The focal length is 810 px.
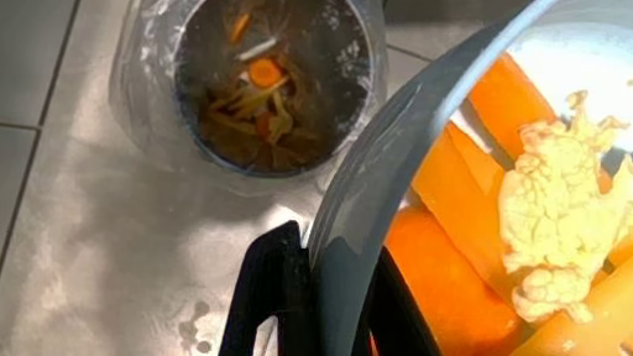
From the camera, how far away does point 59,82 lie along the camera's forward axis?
102.2 cm

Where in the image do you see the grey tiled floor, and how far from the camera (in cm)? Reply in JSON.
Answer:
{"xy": [90, 282], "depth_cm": 103.5}

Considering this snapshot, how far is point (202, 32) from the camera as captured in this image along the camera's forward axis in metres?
0.784

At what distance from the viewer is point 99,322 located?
1.038m

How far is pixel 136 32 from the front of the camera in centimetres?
71.6

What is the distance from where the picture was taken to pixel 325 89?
799 millimetres

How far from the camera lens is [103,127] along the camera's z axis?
1.028 meters

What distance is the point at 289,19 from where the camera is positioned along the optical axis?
82.7 centimetres

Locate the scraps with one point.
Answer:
(606,296)

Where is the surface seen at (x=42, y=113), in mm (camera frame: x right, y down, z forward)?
(-319, -75, 927)

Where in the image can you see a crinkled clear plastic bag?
(263, 71)

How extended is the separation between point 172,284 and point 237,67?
1.008 feet

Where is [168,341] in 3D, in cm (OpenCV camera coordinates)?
(-19.9, 22.0, 104.8)

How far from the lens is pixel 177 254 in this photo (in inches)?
41.15
